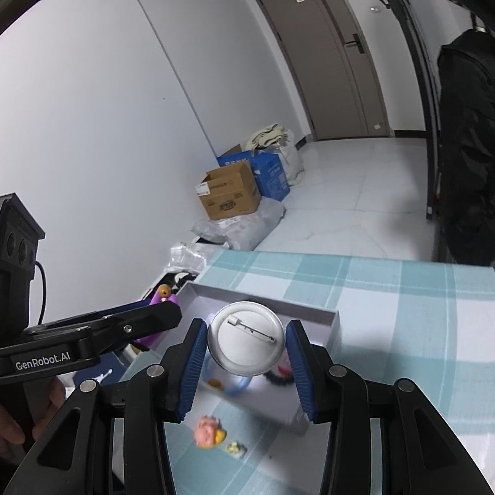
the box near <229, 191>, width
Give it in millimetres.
About 289 mm
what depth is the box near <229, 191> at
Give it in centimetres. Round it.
About 108 cm
